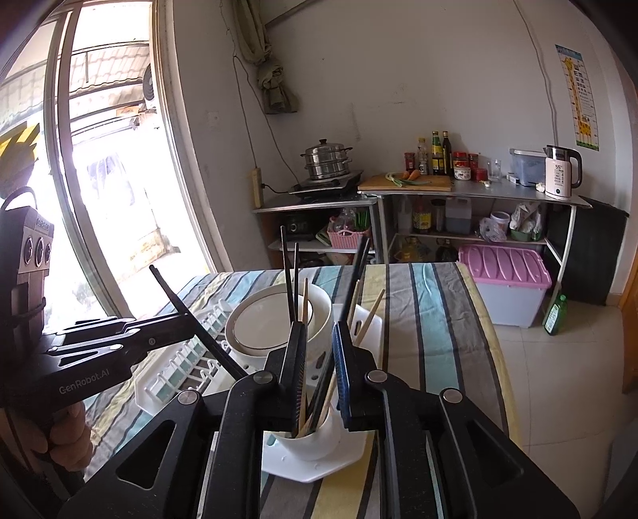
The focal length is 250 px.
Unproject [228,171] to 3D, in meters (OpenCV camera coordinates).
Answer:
(-0.484, -0.523, 1.205)

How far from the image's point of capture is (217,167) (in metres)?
1.146

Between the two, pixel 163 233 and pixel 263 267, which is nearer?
pixel 263 267

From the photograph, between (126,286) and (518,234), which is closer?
(518,234)

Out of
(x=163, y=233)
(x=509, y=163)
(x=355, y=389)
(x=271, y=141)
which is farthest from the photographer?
(x=163, y=233)

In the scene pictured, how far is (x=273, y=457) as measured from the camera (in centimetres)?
20.8

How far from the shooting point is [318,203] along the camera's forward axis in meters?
1.193

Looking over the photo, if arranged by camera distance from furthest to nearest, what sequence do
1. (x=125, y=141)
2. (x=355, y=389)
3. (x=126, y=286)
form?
1. (x=126, y=286)
2. (x=125, y=141)
3. (x=355, y=389)

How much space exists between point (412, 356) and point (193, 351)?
1.177 feet

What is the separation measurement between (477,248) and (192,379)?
1449 millimetres

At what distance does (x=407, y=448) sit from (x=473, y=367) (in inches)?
11.62

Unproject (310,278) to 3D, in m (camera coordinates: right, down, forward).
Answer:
(-0.016, 0.023, 0.545)

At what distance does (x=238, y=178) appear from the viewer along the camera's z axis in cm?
127.2

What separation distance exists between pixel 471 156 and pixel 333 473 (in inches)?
59.22

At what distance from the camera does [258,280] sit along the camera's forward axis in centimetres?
58.6

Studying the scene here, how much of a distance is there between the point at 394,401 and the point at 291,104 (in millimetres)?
1779

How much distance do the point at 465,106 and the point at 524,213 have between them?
680 mm

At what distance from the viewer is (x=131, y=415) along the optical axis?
26.9 cm

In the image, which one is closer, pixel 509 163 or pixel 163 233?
pixel 509 163

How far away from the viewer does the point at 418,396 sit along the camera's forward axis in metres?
0.073

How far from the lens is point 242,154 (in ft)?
4.131

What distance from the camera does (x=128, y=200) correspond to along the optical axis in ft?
6.574

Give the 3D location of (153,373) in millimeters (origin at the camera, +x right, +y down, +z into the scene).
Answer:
(-298, 191, 344)
